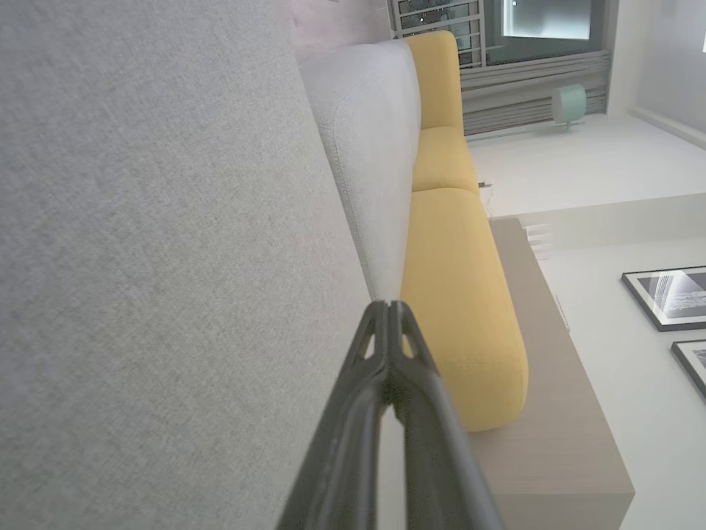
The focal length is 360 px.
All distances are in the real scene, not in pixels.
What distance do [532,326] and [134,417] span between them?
53.06 inches

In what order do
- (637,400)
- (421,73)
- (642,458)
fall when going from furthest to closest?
(421,73) → (637,400) → (642,458)

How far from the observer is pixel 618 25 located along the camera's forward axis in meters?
2.968

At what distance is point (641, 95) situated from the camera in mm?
3157

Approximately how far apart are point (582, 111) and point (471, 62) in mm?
1223

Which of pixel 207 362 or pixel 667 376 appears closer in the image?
pixel 207 362

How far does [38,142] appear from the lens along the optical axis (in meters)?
0.137

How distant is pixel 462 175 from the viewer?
183.2cm

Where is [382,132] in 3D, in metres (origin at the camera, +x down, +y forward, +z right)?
(-0.326, 0.891, 0.075)

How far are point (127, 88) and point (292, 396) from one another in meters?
0.219

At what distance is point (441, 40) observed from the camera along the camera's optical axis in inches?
100.72

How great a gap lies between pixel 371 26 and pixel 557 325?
2.956m

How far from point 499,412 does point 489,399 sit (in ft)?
0.218

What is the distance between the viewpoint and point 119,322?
6.29 inches

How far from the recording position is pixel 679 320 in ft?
4.628

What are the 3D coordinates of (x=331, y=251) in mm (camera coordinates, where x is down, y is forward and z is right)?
(-15, 406, -23)

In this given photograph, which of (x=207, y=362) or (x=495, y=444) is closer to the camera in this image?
(x=207, y=362)

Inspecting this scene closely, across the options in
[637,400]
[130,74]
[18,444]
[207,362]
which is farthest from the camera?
[637,400]

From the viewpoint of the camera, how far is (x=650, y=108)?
10.012 ft

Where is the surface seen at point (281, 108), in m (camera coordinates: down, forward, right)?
(-0.139, 0.331, -0.063)

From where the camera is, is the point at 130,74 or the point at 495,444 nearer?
the point at 130,74

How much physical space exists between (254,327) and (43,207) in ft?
0.437

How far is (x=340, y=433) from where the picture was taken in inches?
2.47
